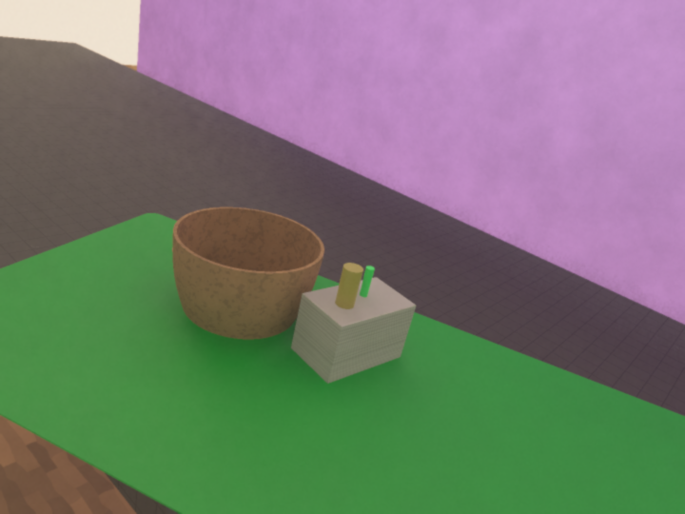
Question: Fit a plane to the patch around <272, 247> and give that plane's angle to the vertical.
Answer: About 9 deg.

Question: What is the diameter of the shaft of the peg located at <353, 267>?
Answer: About 1.3 cm.

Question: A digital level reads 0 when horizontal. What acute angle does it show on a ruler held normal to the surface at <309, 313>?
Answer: About 0 deg.

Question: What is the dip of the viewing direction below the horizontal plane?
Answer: About 25 deg.

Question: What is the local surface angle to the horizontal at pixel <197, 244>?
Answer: About 81 deg.

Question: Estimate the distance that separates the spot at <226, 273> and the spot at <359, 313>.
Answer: About 8.7 cm.

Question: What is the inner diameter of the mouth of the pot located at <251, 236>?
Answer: About 10.1 cm.

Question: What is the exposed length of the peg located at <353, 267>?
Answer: About 2.7 cm.

